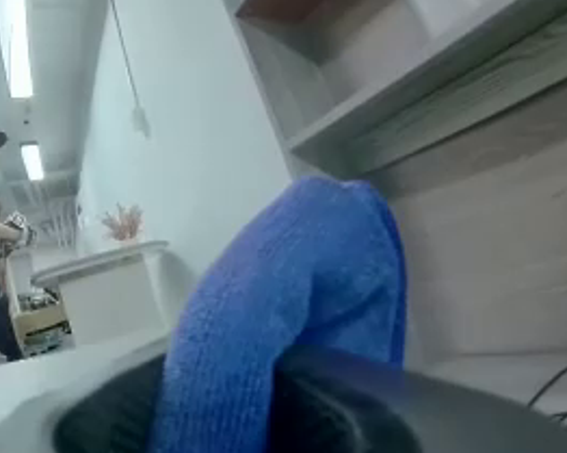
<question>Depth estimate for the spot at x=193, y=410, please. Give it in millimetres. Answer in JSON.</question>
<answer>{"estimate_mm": 72}</answer>
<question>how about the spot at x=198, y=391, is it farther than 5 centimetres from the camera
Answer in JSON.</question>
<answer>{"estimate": true}</answer>
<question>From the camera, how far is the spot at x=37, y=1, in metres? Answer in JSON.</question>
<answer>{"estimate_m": 1.485}</answer>
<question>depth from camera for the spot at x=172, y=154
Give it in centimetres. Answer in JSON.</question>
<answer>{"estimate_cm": 112.9}</answer>
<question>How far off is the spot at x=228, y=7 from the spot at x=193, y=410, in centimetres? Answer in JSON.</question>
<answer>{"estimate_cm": 49.7}</answer>
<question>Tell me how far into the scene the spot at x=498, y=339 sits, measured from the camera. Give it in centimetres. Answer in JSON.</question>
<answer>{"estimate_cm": 39.2}</answer>
